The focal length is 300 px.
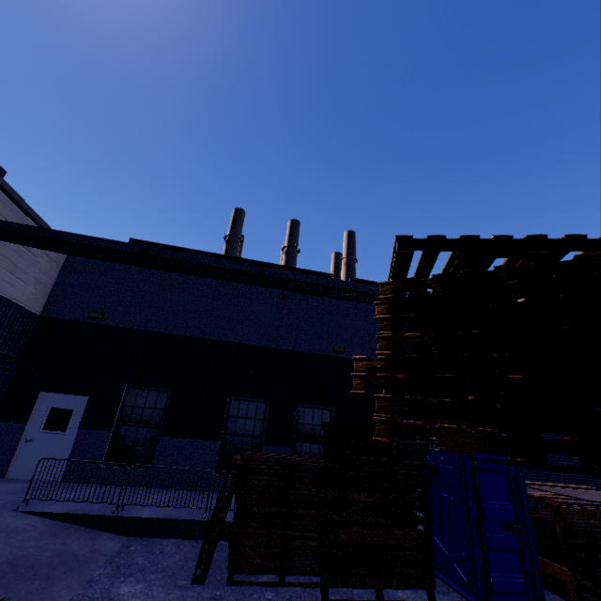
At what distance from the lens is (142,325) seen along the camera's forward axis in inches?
443

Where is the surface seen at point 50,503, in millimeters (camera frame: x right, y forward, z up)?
(-5927, 7117, -4815)

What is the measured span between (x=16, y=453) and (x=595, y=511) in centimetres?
1485

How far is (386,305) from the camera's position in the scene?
352 centimetres

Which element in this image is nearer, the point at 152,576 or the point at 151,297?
the point at 152,576

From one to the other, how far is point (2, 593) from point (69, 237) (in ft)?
17.9

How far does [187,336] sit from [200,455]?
417 centimetres

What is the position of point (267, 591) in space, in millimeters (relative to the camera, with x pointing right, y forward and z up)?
(-565, 5090, -4923)

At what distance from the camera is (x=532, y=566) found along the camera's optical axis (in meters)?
5.65

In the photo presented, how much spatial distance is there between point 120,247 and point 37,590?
5442mm

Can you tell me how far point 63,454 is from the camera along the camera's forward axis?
9461mm

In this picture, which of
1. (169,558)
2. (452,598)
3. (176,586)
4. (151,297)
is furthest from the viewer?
(151,297)

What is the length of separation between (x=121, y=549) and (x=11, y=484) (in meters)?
5.08

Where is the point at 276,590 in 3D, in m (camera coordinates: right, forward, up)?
(-0.41, 5.14, -4.96)

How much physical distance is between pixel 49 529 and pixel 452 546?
817 centimetres

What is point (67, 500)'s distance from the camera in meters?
6.87

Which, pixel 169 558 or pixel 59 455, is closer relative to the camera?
pixel 169 558

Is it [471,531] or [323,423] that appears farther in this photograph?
[323,423]

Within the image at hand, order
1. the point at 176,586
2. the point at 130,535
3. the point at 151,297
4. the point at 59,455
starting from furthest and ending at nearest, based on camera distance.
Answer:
the point at 151,297, the point at 59,455, the point at 130,535, the point at 176,586

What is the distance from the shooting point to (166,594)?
15.4ft

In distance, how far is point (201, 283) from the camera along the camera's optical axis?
40.3ft

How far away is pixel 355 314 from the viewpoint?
13.1 meters

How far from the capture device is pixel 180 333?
37.4 feet
